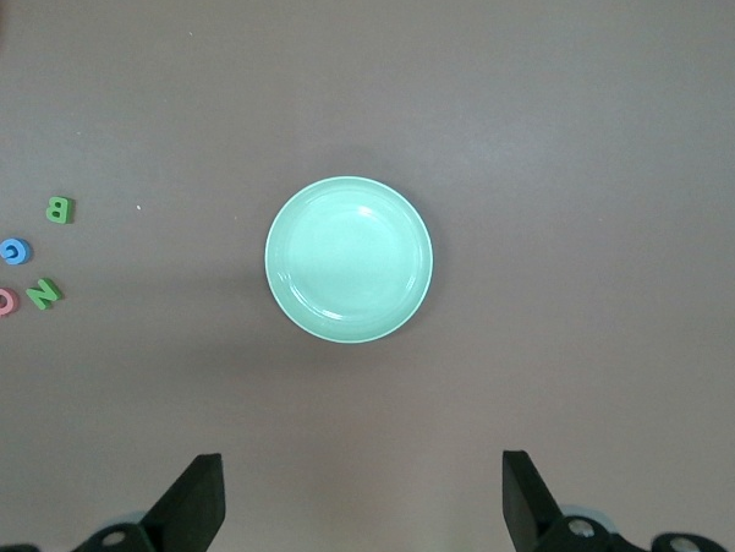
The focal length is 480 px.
Is the gripper going to be short of the mint green plate located at <347, 258> even after moving 800 millimetres in the direction it points?
no
Side of the mint green plate located at <347, 258> with respect to the end effector: left or right?
Pretty sure it's left.
